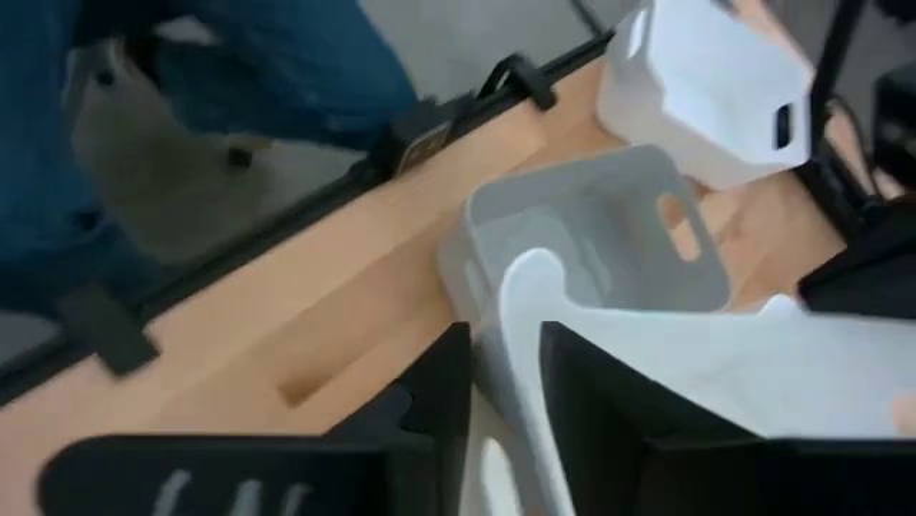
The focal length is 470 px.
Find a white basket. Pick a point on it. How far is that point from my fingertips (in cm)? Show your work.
Where the fingertips would meet: pixel (505, 339), depth ~ 10.9 cm
White basket: pixel (702, 80), depth ~ 51.1 cm
Ahead = object depth - fingertip depth = 51.1 - 10.9 = 40.2 cm
Right of the fingertips ~ 25.8 cm
Down from the fingertips ~ -21.7 cm
Total distance = sqrt(ahead**2 + right**2 + down**2) = sqrt(40.2**2 + 25.8**2 + (-21.7)**2) = 52.5 cm
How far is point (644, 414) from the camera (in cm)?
6.3
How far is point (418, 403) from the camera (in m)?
0.066
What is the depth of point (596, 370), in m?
0.078
